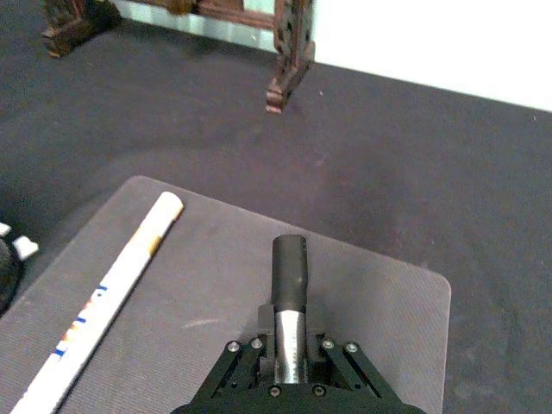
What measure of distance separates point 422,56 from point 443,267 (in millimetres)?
208

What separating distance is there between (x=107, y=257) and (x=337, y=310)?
0.463 feet

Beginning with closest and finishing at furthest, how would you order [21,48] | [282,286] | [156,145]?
[282,286]
[156,145]
[21,48]

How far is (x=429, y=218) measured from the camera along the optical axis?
23.0 cm

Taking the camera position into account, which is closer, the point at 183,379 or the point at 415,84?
the point at 183,379

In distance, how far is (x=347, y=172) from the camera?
256 millimetres

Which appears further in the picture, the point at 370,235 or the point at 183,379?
the point at 370,235

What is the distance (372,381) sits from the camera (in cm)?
11.5

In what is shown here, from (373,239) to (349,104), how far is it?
0.146m

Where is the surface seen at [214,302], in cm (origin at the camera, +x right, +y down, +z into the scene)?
(-3.3, 5.3, 19.0)

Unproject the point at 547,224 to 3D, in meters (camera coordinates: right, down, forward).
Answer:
(0.184, 0.012, 0.227)

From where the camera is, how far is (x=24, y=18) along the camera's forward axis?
41.3 centimetres

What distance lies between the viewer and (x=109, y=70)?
0.345 meters

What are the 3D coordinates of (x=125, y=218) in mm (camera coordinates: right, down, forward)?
(-99, 8, 225)

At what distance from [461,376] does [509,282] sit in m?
0.069

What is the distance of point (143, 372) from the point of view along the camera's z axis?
167 millimetres

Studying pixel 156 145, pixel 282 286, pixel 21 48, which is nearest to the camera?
pixel 282 286

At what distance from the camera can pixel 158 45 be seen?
1.239 ft

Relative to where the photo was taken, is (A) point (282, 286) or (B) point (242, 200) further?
(B) point (242, 200)

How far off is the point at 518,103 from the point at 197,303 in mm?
326

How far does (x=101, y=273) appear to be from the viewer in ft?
0.655

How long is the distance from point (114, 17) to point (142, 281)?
0.358m

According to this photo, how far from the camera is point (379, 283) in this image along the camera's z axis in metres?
0.199
